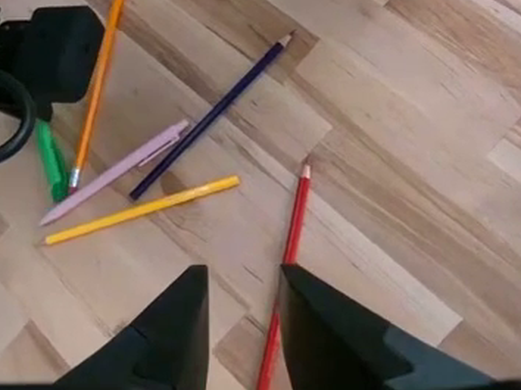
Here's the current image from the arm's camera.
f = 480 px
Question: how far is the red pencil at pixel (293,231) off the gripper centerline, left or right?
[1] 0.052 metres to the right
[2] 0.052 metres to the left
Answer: 1

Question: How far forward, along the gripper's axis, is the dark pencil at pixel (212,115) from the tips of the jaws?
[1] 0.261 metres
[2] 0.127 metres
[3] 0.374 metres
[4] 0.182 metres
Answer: 1

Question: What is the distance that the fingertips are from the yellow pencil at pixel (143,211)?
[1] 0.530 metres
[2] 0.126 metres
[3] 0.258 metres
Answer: 3

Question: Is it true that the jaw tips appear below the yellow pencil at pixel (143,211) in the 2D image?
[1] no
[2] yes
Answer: 2

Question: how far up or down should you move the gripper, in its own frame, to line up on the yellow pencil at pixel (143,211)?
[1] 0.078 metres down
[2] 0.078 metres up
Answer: 1

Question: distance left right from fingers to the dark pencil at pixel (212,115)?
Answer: 0.003 metres to the left

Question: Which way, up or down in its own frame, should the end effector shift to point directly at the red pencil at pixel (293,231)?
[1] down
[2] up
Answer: 1

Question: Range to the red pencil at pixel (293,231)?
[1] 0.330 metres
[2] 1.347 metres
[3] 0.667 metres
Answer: 1

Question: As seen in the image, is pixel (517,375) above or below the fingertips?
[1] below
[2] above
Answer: 1

